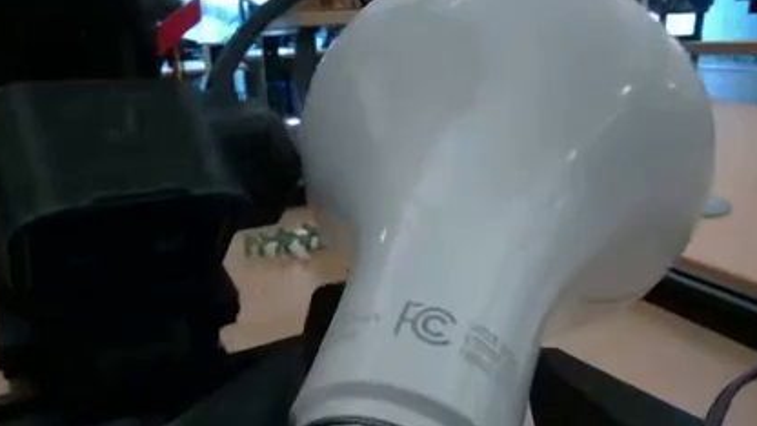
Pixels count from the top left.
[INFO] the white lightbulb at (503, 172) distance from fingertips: 3.8 centimeters
